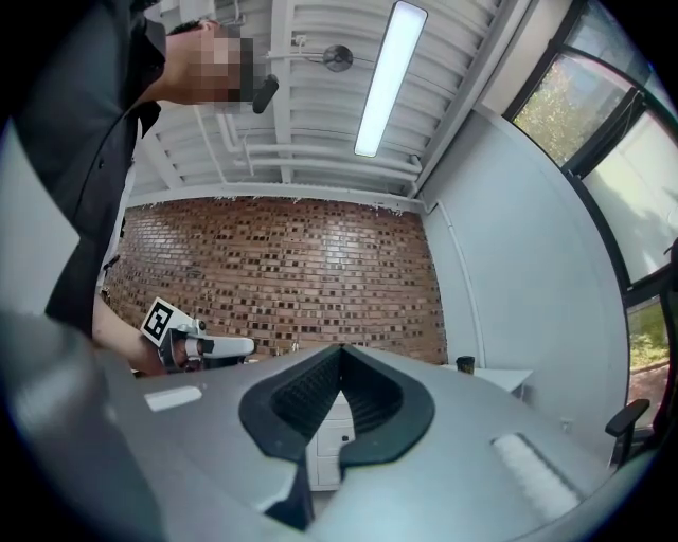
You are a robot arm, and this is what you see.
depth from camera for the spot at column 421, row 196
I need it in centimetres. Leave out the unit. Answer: 180.3
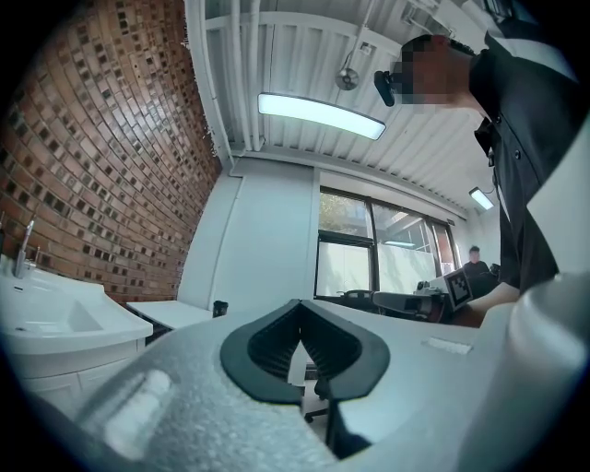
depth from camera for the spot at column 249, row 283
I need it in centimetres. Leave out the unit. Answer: 124.7
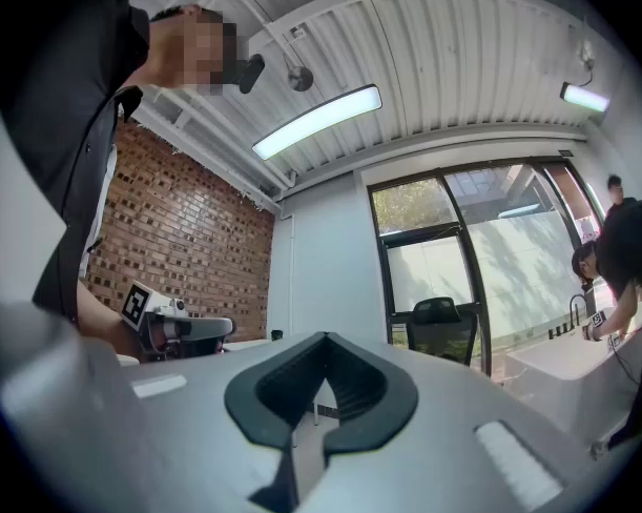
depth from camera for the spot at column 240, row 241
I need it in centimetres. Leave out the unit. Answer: 171.8
